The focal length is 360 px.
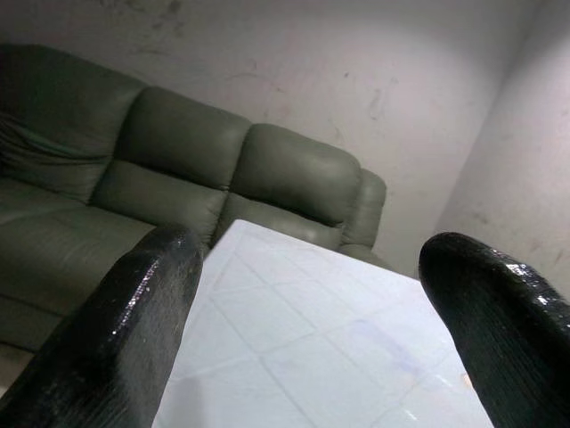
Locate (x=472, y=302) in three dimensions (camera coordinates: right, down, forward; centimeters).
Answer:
(4.1, 2.0, 8.0)

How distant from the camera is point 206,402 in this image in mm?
281

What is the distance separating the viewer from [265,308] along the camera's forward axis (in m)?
0.463

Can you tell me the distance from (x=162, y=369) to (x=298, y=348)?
34.8 centimetres

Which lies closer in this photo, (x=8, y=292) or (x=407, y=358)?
(x=407, y=358)

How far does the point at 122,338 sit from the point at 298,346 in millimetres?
372

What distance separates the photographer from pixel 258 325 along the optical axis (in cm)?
41.6

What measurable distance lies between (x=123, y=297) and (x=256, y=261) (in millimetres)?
550

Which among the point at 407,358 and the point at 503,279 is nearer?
the point at 503,279

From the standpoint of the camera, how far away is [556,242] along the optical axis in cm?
112.8

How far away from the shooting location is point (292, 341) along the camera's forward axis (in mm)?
411

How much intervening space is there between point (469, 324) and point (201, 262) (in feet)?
0.231

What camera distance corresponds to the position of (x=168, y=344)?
0.259 ft

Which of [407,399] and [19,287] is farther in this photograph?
[19,287]

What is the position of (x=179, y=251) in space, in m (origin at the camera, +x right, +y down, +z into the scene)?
(-0.026, 0.009, 0.085)

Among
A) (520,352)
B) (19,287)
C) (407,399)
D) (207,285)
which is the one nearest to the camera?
(520,352)

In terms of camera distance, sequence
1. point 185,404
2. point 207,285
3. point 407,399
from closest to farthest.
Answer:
1. point 185,404
2. point 407,399
3. point 207,285

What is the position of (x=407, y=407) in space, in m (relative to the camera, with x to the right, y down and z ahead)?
(0.121, 0.198, 0.369)

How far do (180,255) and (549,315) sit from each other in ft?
0.244

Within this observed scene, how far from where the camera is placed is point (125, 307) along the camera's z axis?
62 mm

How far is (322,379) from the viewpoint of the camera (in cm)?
36.3

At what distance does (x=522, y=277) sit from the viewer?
0.236 feet

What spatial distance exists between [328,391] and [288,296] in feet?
0.613
